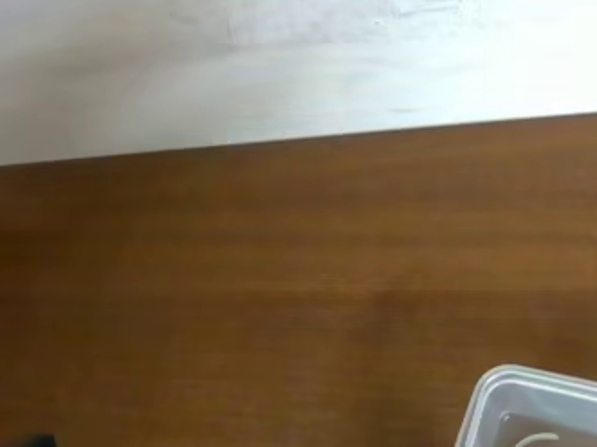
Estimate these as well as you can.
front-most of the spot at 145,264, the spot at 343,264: The spot at 343,264
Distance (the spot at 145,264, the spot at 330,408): 22.8 centimeters
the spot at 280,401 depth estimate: 44.6 centimeters
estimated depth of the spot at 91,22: 45.3 centimeters
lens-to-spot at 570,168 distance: 44.5 centimeters
